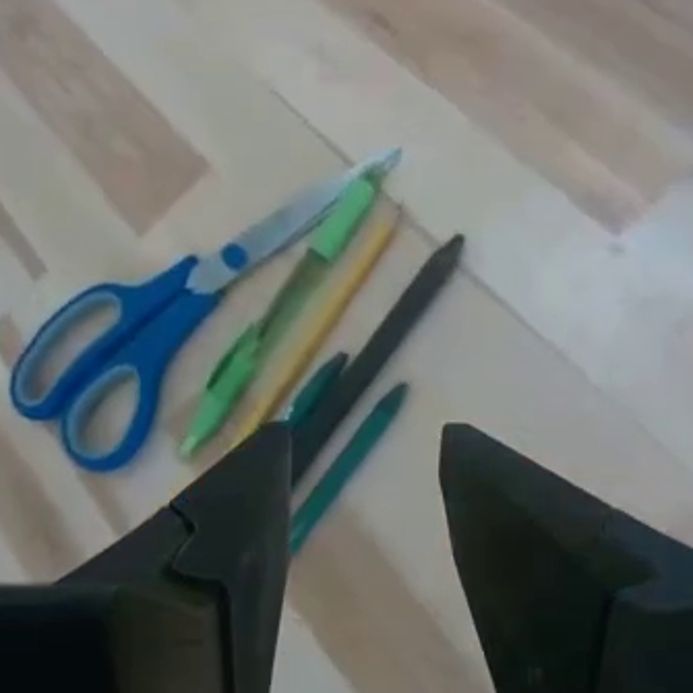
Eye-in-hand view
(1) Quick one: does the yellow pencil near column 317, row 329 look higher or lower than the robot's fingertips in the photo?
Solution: higher
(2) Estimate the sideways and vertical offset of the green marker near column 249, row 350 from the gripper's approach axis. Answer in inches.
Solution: 1.3 in left, 1.8 in down
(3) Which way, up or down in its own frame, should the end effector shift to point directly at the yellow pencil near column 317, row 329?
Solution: down
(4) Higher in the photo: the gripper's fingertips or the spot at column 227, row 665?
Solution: the gripper's fingertips
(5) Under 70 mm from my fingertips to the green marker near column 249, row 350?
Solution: no
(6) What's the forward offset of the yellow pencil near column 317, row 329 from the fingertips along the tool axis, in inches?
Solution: roughly 6.2 in
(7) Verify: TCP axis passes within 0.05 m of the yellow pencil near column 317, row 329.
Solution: yes
